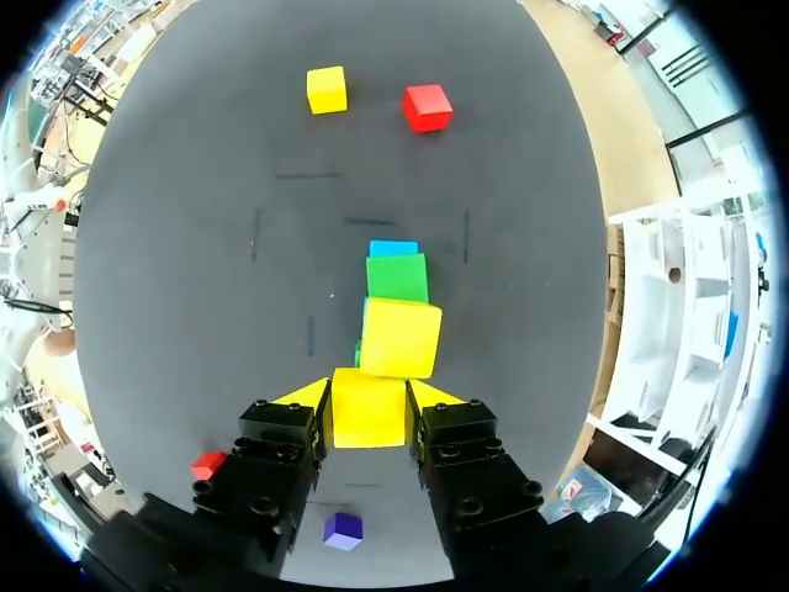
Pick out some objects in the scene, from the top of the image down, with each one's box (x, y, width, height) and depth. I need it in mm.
1. red cube: [402, 84, 52, 49], 161 mm
2. blue cube: [369, 240, 50, 17], 159 mm
3. green cube: [366, 254, 63, 49], 131 mm
4. red cube: [191, 453, 36, 27], 160 mm

